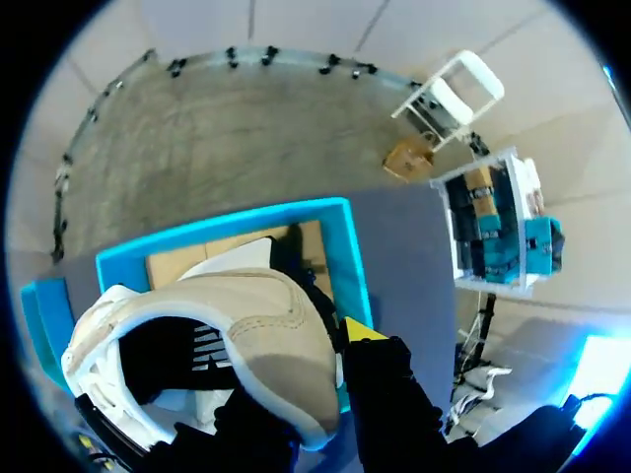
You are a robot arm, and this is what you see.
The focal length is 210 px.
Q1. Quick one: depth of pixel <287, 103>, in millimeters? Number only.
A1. 1162

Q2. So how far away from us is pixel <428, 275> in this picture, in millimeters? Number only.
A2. 443

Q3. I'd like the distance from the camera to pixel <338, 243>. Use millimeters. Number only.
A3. 287

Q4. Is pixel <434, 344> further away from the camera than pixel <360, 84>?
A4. no

